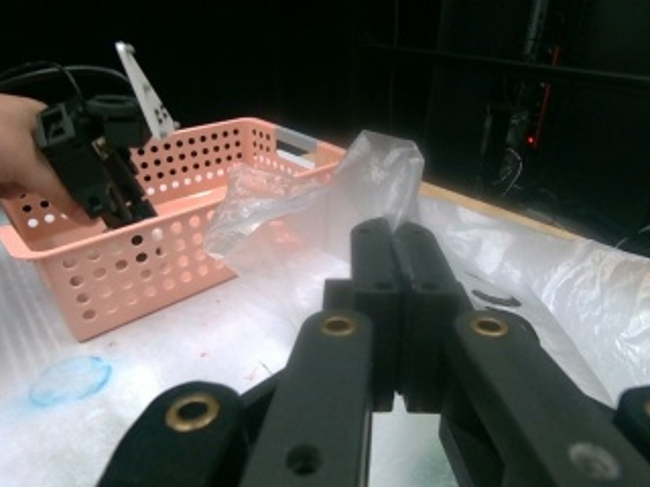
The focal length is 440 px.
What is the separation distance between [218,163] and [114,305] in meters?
0.285

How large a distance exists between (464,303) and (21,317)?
0.394 m

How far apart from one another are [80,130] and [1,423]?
0.202m

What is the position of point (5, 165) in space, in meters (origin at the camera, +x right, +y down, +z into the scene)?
(-0.228, -0.056, 0.328)

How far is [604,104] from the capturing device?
5.173 feet

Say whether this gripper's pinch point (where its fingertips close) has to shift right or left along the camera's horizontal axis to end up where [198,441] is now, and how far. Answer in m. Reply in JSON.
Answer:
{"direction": "left", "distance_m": 0.031}

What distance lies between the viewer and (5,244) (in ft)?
0.968

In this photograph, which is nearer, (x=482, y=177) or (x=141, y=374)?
(x=141, y=374)

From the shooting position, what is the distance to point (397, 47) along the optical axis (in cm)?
129.3

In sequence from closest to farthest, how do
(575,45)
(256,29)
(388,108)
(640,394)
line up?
(640,394) → (256,29) → (388,108) → (575,45)

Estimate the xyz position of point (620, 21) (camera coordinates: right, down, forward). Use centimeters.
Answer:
(108.0, -81.4, 153.7)

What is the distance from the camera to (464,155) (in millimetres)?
1683

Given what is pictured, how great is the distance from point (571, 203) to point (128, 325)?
185.6 centimetres

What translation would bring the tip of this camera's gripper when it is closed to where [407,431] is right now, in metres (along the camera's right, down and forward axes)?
(0.032, 0.102, 0.141)

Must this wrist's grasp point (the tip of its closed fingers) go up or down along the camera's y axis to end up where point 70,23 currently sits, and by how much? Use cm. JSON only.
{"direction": "up", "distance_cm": 47.2}

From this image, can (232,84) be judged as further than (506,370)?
Yes

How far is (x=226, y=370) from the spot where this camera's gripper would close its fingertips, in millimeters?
225

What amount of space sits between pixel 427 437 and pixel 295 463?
0.741 feet

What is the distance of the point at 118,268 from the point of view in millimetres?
330

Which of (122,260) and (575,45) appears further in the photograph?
(575,45)

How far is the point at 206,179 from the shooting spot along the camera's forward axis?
0.566 m

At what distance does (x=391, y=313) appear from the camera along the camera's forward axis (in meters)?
0.082

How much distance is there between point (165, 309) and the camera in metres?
0.366

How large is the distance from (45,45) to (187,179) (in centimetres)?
66.1

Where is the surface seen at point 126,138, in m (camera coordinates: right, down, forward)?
(-0.156, -0.083, 0.359)

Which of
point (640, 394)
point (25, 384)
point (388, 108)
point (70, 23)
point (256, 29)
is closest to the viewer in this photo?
point (640, 394)

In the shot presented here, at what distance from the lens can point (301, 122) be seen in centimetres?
147.8
